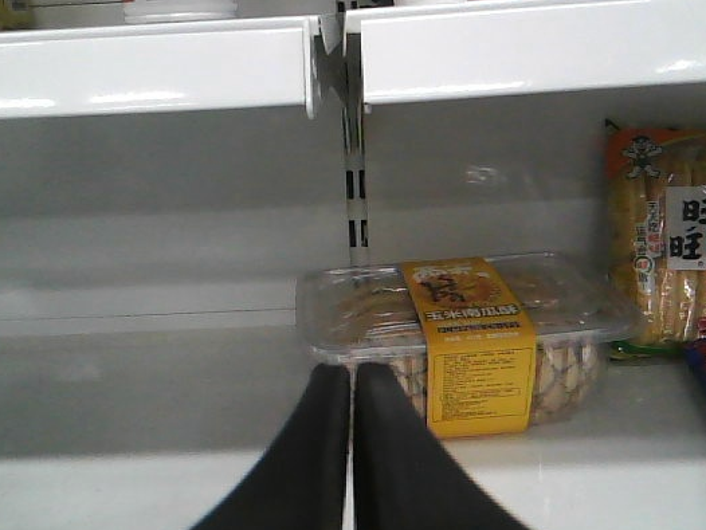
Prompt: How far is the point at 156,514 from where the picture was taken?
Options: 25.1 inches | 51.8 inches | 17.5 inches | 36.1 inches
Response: 17.5 inches

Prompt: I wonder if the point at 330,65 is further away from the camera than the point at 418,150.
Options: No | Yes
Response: No

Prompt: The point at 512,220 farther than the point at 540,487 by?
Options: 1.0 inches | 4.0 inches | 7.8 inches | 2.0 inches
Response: 7.8 inches

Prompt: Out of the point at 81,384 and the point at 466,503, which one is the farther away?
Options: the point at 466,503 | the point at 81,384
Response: the point at 81,384

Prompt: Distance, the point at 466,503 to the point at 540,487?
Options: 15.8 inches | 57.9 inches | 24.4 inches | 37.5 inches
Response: 15.8 inches

